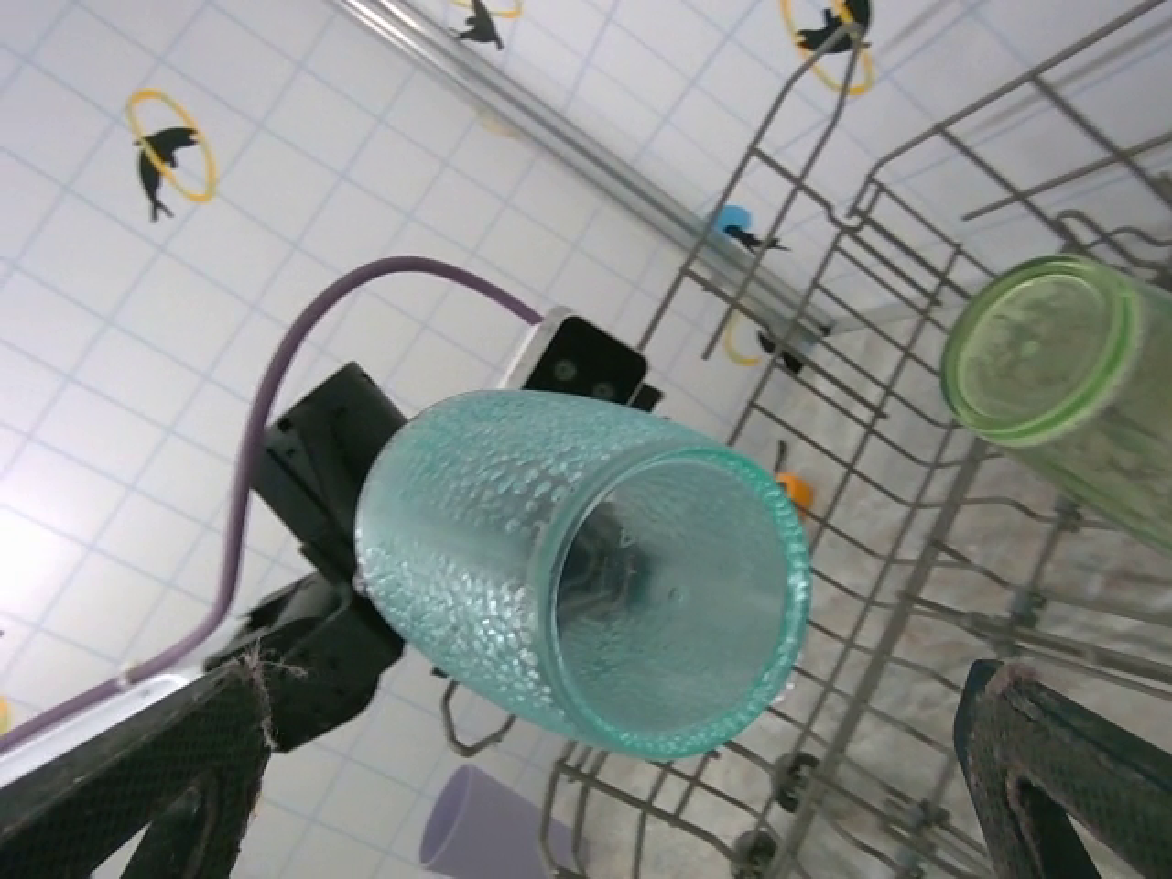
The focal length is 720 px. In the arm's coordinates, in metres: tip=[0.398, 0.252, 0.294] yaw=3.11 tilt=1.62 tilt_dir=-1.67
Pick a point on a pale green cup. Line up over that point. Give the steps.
Pale green cup: pixel (1053, 367)
Where the gripper would land: below the picture
Error right in the picture ≈ 0.085 m
Error up in the picture ≈ 0.134 m
Picture right, in the arm's axes = (cos(yaw), sin(yaw)) = (cos(3.11), sin(3.11)) = (-1.000, 0.032)
Picture up, in the arm's axes = (-sin(yaw), cos(yaw)) = (-0.032, -1.000)
Move = error right × picture right + error up × picture up = 0.085 × (-1.000, 0.032) + 0.134 × (-0.032, -1.000) = (-0.089, -0.131) m
Goal = tip + move = (0.398, 0.252) + (-0.089, -0.131) = (0.309, 0.121) m
Length of the move = √((-0.089)² + (-0.131)²) = 0.158 m
Lined up before the move (within 0.02 m)? 0.158 ≥ 0.02, so no
